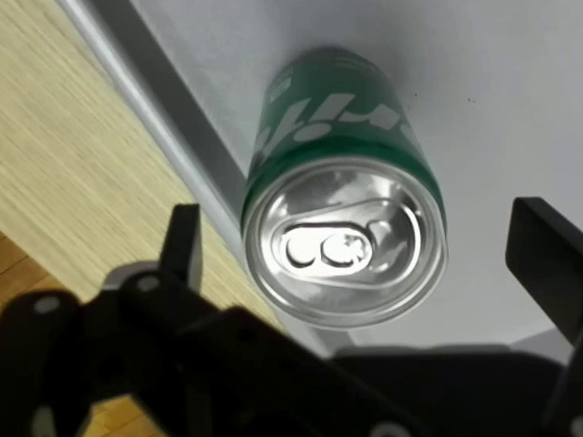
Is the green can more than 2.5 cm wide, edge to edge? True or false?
True
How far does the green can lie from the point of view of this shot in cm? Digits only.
14.5
